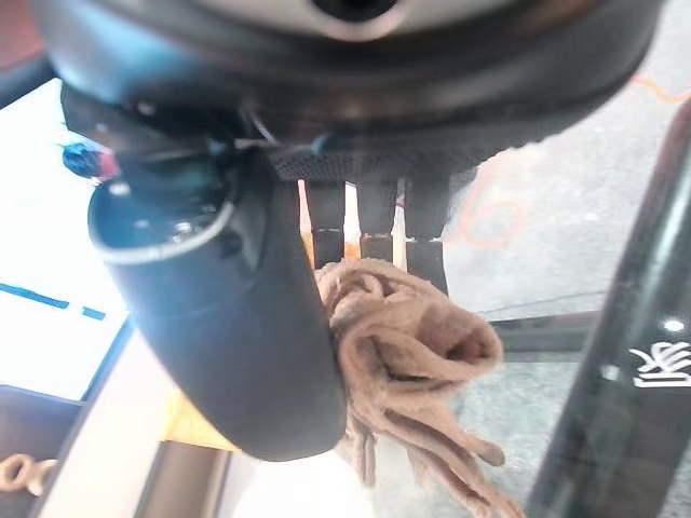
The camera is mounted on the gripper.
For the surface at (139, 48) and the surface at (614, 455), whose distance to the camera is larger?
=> Farther: the surface at (614, 455)
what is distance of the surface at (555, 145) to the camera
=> Depth: 736 millimetres.
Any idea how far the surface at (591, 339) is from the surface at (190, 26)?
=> About 243 millimetres.
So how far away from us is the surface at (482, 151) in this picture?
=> Looks like 61 millimetres.
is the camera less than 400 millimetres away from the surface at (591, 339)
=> Yes.
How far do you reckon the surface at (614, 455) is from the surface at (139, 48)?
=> approx 244 millimetres
